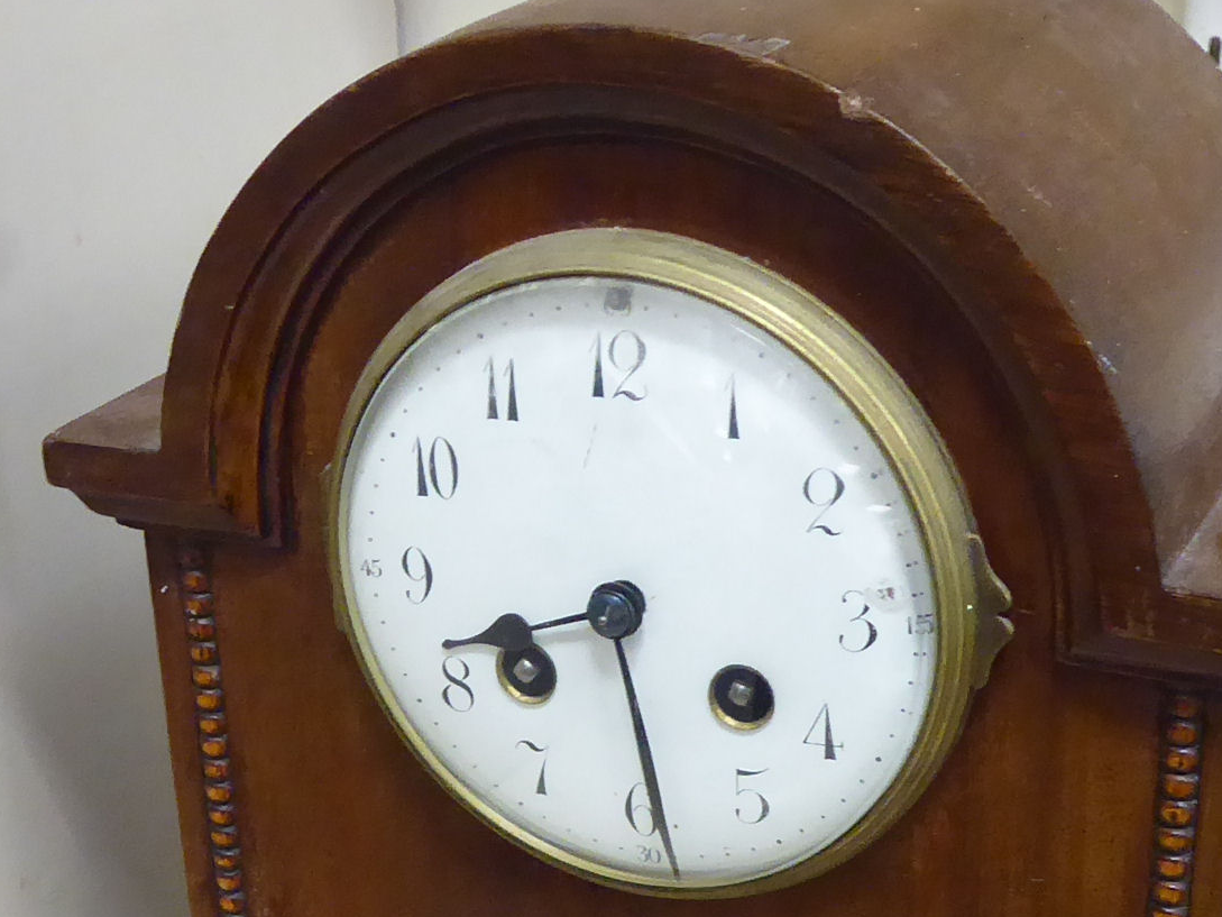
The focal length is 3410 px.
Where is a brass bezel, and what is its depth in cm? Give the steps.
Pixel: (853, 386)
Opposite edges: (480, 258), (949, 746)
Span in the image = sqrt((949 - 480)^2 + (746 - 258)^2) = 677 px
Real span ≈ 11.2 cm
Depth = focal length * real span / span in the image = 3410 * 11.2 / 677 = 56.4 cm
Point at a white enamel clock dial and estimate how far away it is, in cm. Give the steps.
Pixel: (654, 565)
Opposite edges: (435, 301), (873, 828)
Span in the image = sqrt((873 - 435)^2 + (828 - 301)^2) = 685 px
Real span ≈ 11.7 cm
Depth = focal length * real span / span in the image = 3410 * 11.7 / 685 = 58.2 cm
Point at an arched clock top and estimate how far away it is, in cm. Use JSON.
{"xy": [958, 179], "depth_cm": 53.4}
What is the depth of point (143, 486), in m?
0.613
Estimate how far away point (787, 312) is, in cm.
55.8
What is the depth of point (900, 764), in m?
0.579
